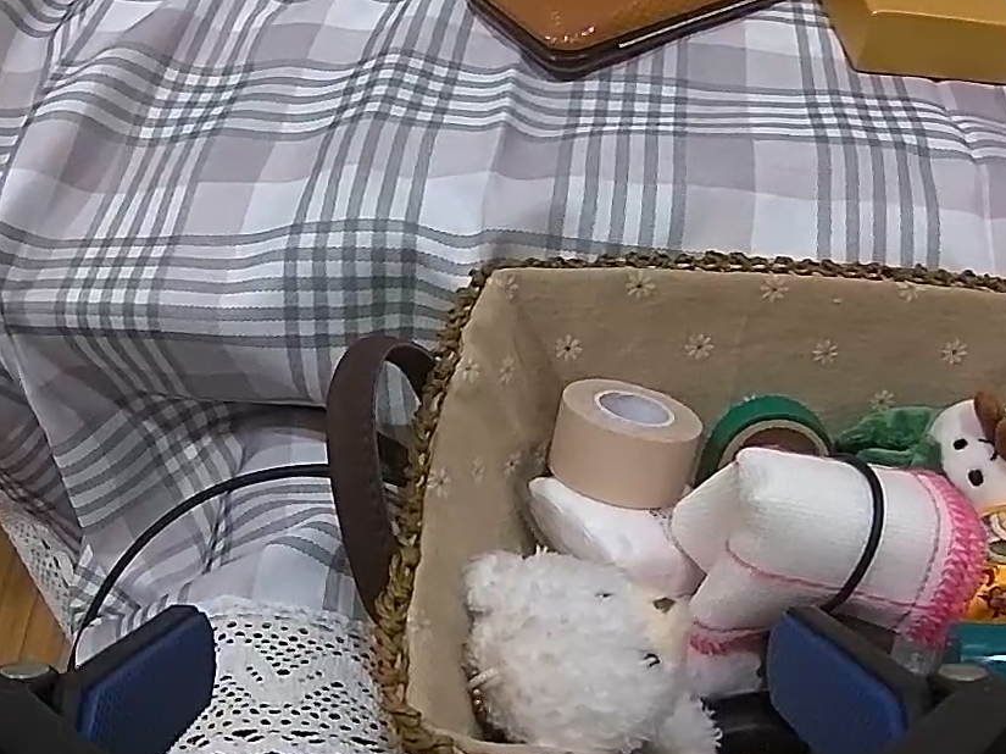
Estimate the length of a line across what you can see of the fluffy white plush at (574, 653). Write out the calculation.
Physical size ~ 5.6 cm
Edge pixels: (467, 644), (683, 663)
Size in pixels = sqrt((683 - 467)**2 + (663 - 644)**2) = 217 px
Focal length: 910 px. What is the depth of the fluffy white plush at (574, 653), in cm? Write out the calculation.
Depth = focal length * physical size / size in pixels = 910 * 5.6 / 217 = 23.5 cm
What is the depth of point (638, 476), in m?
0.287
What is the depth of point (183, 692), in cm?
11.6
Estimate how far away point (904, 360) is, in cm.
30.8
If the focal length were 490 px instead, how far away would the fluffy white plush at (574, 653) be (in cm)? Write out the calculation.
Depth = focal length * physical size / size in pixels = 490 * 5.6 / 217 = 12.6 cm
